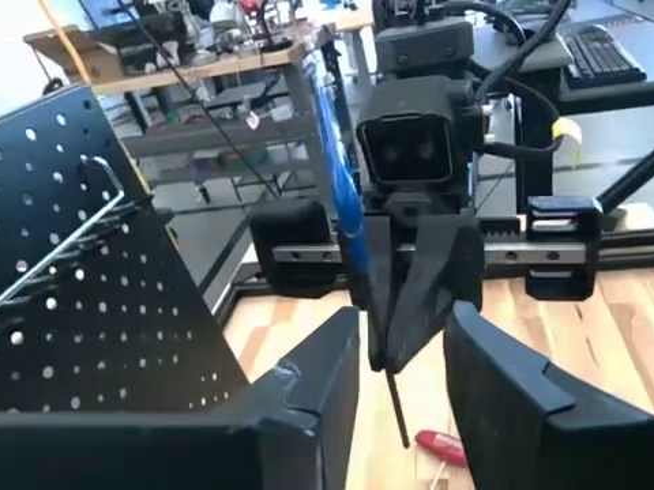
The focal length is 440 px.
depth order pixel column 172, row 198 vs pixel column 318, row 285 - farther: pixel column 172, row 198
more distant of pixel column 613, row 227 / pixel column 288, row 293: pixel column 613, row 227
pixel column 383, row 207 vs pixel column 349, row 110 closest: pixel column 383, row 207
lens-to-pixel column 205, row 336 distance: 38.5 centimetres
